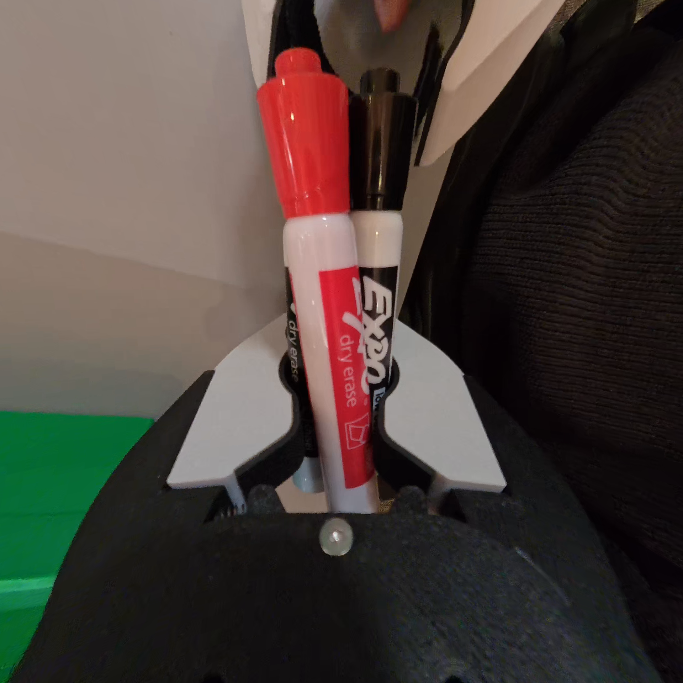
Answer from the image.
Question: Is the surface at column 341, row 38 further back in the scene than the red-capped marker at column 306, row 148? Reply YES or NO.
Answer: YES

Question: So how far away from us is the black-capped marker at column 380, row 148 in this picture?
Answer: 6.6 centimetres

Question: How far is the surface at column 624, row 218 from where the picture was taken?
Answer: 18.4 centimetres

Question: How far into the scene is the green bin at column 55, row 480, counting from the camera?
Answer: 10.9 centimetres

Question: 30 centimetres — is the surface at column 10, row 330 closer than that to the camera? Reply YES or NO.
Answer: YES

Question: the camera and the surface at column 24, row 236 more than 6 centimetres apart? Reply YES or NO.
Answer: YES

